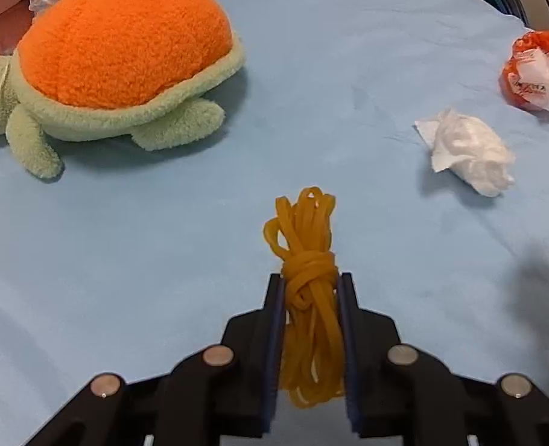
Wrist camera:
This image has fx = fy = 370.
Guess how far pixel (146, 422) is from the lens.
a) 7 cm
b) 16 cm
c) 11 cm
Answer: a)
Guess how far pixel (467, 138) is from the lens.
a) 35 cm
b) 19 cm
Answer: b)
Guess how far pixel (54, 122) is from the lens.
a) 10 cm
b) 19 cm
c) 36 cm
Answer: b)
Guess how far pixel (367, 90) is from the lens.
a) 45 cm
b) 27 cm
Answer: b)
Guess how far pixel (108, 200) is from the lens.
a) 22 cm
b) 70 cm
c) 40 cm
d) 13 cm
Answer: a)
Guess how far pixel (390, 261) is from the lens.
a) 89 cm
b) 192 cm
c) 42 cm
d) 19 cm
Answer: d)
